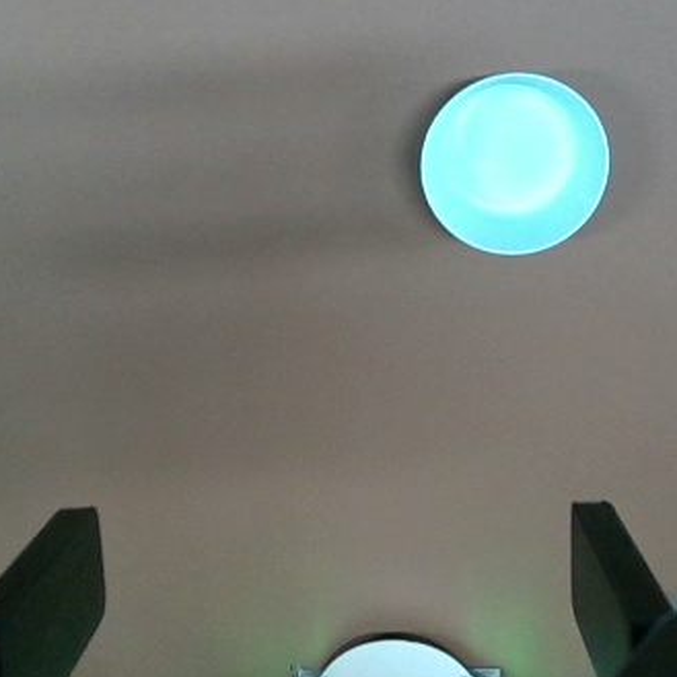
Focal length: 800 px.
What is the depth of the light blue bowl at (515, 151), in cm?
52.6
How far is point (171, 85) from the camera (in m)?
0.549
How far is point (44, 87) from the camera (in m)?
0.553
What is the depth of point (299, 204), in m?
0.573
